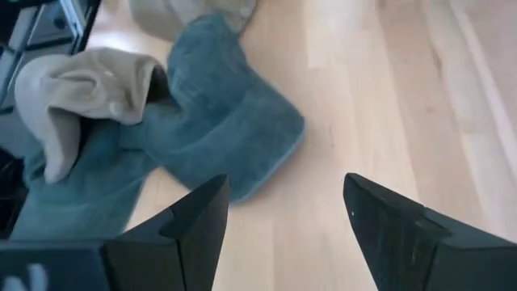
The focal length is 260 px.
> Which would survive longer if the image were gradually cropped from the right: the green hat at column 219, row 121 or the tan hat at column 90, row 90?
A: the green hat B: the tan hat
B: the tan hat
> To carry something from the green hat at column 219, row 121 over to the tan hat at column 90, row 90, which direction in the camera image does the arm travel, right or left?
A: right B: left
B: left
